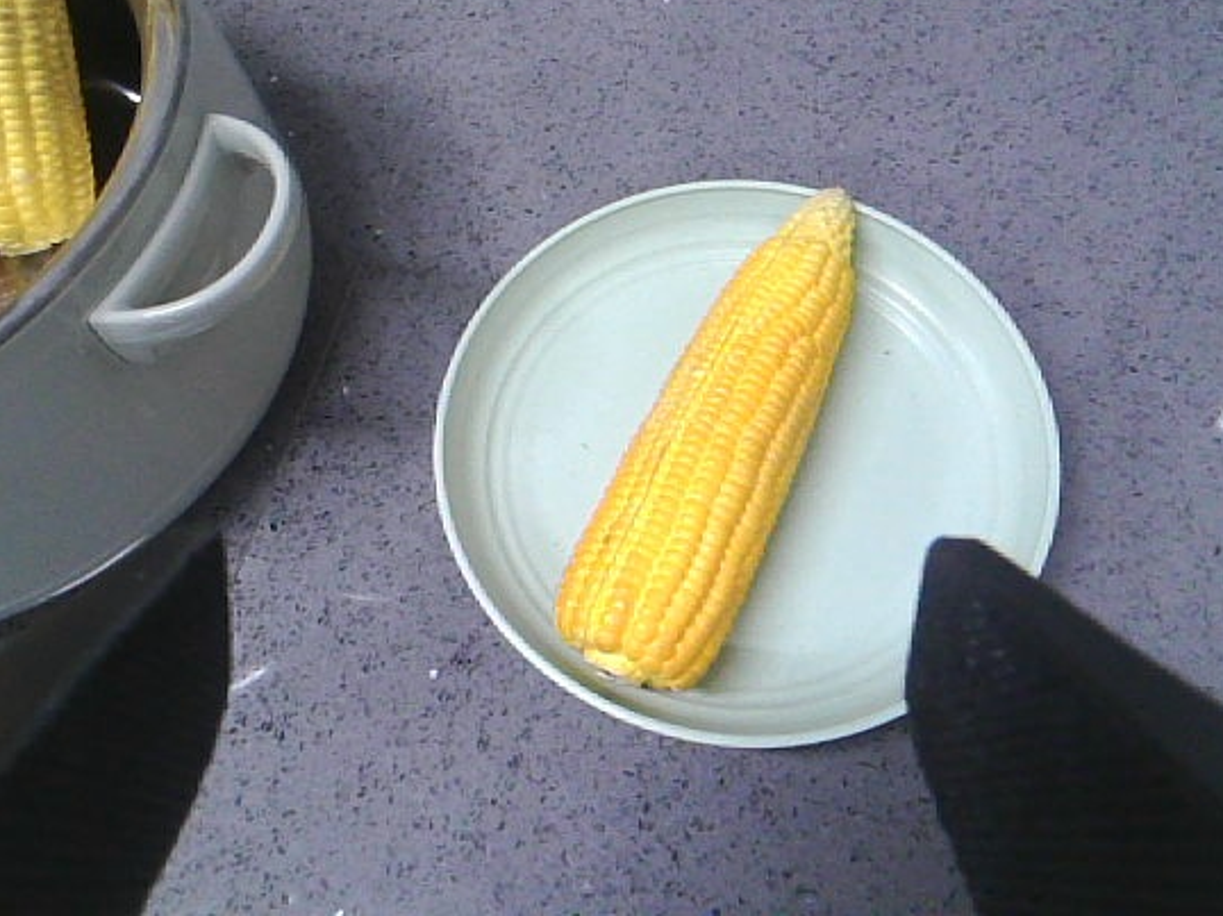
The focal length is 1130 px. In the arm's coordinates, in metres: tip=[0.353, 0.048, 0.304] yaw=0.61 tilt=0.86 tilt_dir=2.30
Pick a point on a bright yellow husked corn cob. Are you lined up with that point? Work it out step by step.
Bright yellow husked corn cob: pixel (674, 542)
Where the gripper would land if lowered straight down: (676, 822)
Offset right in the picture ≈ 0.003 m
Offset up in the picture ≈ 0.071 m
Picture right, in the arm's axes = (cos(yaw), sin(yaw)) = (cos(0.61), sin(0.61)) = (0.820, 0.573)
Picture up, in the arm's axes = (-sin(yaw), cos(yaw)) = (-0.573, 0.820)
Move = offset right × picture right + offset up × picture up = 0.003 × (0.820, 0.573) + 0.071 × (-0.573, 0.820) = (-0.038, 0.060) m
New position = tip + move = (0.353, 0.048) + (-0.038, 0.060) = (0.315, 0.108) m
Distance to move = √((-0.038)² + 0.060²) = 0.071 m
Lined up (within 0.02 m)? 0.071 ≥ 0.02, so no
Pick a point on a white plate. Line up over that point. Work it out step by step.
White plate: pixel (935, 439)
Where the gripper would land if lowered straight down: (676, 822)
Offset right in the picture ≈ 0.089 m
Offset up in the picture ≈ 0.116 m
Picture right, in the arm's axes = (cos(yaw), sin(yaw)) = (cos(0.61), sin(0.61)) = (0.820, 0.573)
Picture up, in the arm's axes = (-sin(yaw), cos(yaw)) = (-0.573, 0.820)
Move = offset right × picture right + offset up × picture up = 0.089 × (0.820, 0.573) + 0.116 × (-0.573, 0.820) = (0.007, 0.146) m
New position = tip + move = (0.353, 0.048) + (0.007, 0.146) = (0.360, 0.194) m
Distance to move = √(0.007² + 0.146²) = 0.146 m
Already lined up (within 0.02 m)? 0.146 ≥ 0.02, so no
